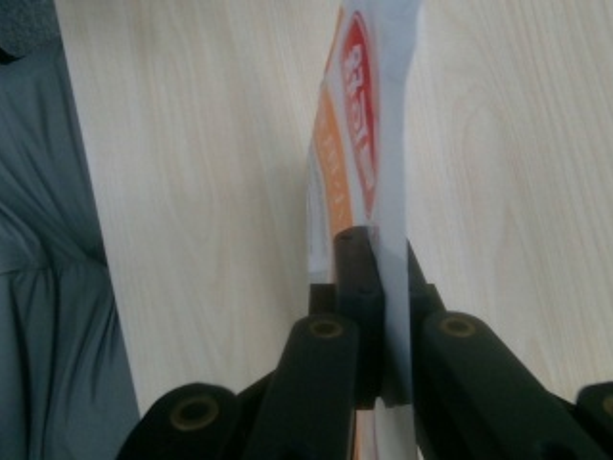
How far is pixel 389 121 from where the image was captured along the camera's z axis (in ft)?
0.258

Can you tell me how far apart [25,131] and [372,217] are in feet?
1.194

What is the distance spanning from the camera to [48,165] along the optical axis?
35.3 centimetres

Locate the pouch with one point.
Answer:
[364, 144]

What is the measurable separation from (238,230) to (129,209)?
70 millimetres

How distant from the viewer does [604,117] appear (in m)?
0.258

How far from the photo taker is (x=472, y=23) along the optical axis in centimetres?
26.2

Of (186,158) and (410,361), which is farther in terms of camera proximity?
(186,158)

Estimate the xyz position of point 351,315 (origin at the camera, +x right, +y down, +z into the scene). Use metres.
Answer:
(0.009, 0.017, 0.080)

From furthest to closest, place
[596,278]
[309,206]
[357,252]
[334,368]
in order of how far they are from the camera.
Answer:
[596,278] > [309,206] > [357,252] > [334,368]

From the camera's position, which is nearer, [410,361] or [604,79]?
[410,361]

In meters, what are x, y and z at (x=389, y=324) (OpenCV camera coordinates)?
(0.016, 0.018, 0.080)

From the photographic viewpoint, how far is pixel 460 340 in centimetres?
6.7

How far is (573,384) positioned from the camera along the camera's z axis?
260mm

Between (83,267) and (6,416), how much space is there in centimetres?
12.0

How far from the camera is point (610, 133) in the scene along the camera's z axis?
0.258m

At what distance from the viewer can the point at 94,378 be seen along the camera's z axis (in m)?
0.337

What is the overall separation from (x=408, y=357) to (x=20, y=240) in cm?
35.4
